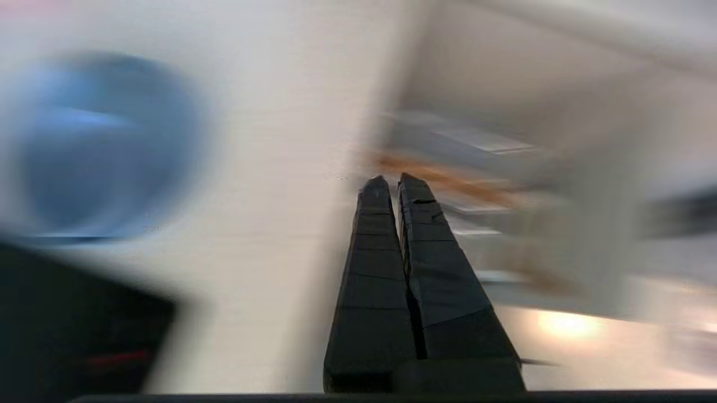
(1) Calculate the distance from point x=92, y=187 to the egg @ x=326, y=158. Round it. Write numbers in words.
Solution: Not in view.
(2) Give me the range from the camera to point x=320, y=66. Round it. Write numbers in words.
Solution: Fifteen inches.
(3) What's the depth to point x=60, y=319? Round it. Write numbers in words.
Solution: Fourteen inches.
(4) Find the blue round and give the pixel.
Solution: x=106, y=145
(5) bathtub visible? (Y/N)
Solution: N.
